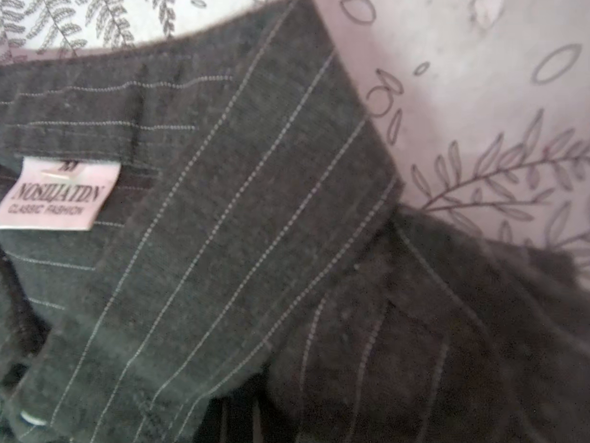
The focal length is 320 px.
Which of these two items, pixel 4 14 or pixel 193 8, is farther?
pixel 4 14

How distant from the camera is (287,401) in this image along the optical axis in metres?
0.084

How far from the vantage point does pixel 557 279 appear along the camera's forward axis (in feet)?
0.242

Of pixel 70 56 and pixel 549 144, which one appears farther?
pixel 70 56

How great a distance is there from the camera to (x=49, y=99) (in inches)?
4.22

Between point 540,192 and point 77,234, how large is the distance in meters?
0.118

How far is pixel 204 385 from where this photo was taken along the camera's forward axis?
87 mm

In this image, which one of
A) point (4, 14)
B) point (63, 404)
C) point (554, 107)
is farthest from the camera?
point (4, 14)

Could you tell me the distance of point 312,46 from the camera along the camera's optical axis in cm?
8.0

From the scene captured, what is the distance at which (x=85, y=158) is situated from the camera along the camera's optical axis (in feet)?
0.337

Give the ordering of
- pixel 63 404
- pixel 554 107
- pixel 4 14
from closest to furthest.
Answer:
pixel 554 107, pixel 63 404, pixel 4 14

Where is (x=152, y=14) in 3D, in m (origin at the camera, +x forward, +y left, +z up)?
(0.094, 0.043, 0.059)

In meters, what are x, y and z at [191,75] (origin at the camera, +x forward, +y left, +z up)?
(0.092, 0.031, 0.040)

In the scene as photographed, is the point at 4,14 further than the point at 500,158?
Yes

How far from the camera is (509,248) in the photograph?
0.076 meters

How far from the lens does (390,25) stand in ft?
0.253

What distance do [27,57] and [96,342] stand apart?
0.107 meters

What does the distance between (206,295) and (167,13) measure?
0.078 meters

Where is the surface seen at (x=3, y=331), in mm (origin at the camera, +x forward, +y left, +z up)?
(94, 99, -35)

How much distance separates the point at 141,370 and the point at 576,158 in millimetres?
112

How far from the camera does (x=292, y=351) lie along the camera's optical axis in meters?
0.084

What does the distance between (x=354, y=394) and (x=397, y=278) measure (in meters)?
0.028

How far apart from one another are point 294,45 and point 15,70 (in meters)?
0.116
